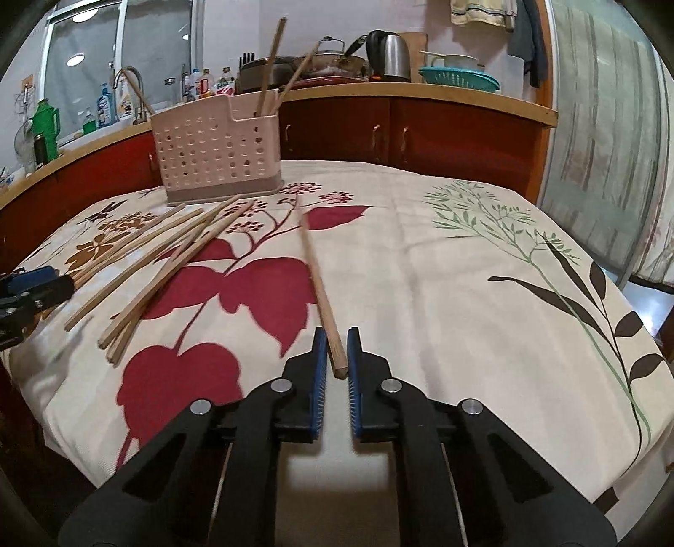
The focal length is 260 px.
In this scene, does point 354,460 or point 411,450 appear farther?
point 354,460

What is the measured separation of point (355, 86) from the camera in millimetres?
573

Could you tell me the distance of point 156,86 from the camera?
982 millimetres

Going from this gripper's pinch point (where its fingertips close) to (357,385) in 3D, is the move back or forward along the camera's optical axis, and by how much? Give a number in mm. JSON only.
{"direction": "back", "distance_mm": 46}

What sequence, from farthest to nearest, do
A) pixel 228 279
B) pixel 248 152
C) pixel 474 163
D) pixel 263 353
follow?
pixel 474 163 → pixel 248 152 → pixel 228 279 → pixel 263 353

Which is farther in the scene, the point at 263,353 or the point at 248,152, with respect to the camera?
the point at 248,152

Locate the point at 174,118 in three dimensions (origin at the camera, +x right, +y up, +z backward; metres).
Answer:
(-0.215, 0.202, -0.248)

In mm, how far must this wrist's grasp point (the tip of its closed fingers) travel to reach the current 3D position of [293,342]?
24

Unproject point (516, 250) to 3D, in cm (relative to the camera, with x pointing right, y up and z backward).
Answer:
(17.4, 2.0, -20.8)

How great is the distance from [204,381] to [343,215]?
0.666 feet

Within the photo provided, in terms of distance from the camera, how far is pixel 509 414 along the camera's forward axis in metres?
0.087

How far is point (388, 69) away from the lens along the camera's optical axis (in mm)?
630

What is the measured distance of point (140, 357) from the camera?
115mm

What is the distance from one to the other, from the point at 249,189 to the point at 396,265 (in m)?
0.232

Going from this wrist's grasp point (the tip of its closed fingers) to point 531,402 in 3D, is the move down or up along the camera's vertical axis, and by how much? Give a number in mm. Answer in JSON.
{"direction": "down", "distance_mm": 29}

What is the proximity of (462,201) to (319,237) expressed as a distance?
210 mm

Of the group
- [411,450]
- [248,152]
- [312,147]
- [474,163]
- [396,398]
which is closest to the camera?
[411,450]

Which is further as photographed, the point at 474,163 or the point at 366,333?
the point at 474,163

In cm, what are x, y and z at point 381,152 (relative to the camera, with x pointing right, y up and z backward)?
(11.8, 32.1, -64.1)

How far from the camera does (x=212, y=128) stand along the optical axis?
26.5 centimetres

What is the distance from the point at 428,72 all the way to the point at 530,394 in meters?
0.976

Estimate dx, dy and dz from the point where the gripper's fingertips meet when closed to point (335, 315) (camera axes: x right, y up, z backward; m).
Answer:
(-0.002, 0.011, -0.018)

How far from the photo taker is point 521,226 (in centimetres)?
25.4

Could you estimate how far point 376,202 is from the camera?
0.293 m

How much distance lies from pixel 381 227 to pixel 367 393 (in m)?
0.182

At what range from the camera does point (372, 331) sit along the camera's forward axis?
13.7 centimetres

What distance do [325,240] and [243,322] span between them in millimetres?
105
